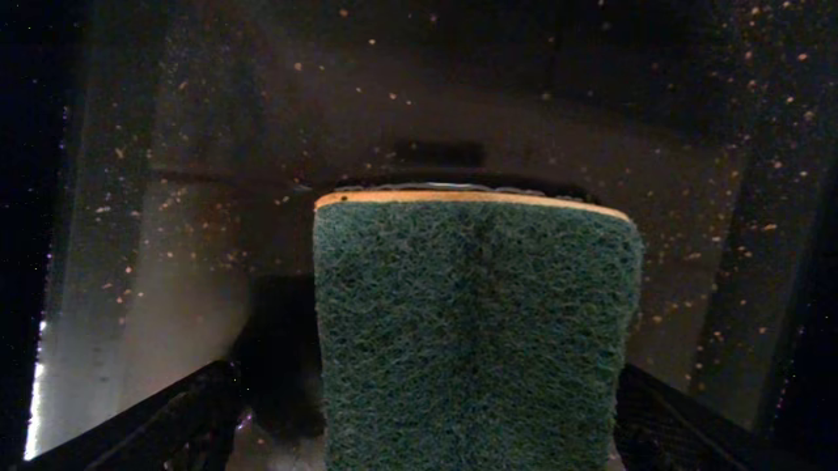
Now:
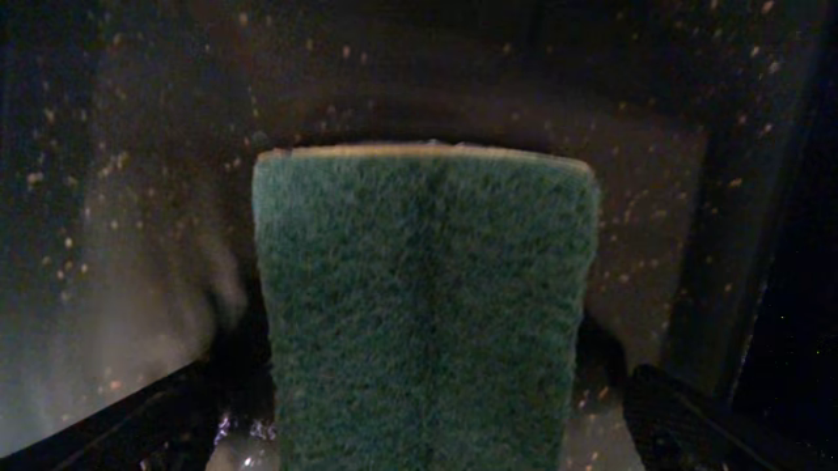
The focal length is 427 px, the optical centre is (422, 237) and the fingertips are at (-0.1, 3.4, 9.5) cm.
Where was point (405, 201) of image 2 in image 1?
[453, 248]
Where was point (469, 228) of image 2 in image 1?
[514, 275]
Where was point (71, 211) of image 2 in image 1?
[132, 241]
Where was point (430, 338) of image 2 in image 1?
[471, 378]
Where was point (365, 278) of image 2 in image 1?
[415, 321]
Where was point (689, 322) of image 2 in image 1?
[722, 363]
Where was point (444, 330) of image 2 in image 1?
[485, 372]
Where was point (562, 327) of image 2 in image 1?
[603, 374]
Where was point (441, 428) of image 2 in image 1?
[480, 466]
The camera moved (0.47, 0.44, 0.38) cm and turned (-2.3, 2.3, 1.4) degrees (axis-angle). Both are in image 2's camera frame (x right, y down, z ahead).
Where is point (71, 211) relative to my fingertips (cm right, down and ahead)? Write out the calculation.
Match in image 1: (132, 241)
Lens distortion: small
Corrected for the turn = (132, 241) rotated by (2.3, -2.3, -1.4) degrees = (106, 231)
Disparity in x = 106 - 71 = 35 px
Pixels from centre = 106 - 422 = -316 px
Depth = (focal length · move right - pixels from centre · move ahead) / disparity = (427 · 0.47 - (-316) · 0.38) / 35 = (200.69 - (-120.08)) / 35 = 320.77 / 35 = 9.2 cm
Right of the camera ≈ -7.7 cm
Down from the camera ≈ -0.6 cm
Offset = (right, down, depth) - fingertips = (-7.7, -0.6, 9.2) - (-0.1, 3.4, 9.5) = (-7.6, -4.0, -0.3) cm
Between the fingers? no
